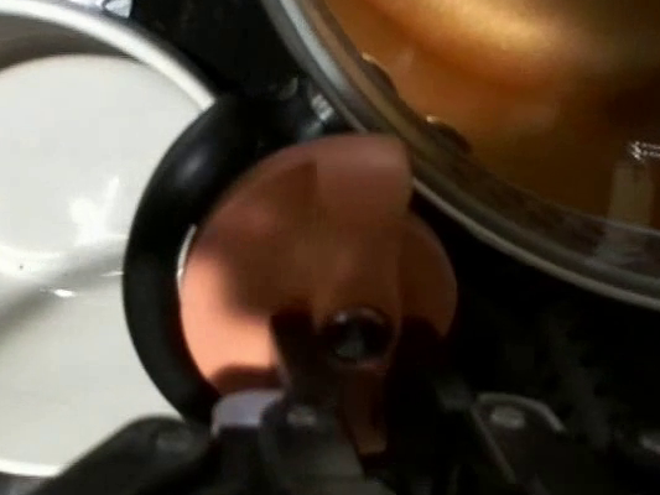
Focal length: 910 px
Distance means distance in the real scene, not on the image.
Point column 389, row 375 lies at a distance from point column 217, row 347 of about three centimetres.
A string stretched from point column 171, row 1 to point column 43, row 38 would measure four centimetres.
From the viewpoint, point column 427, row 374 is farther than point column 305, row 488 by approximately four centimetres.
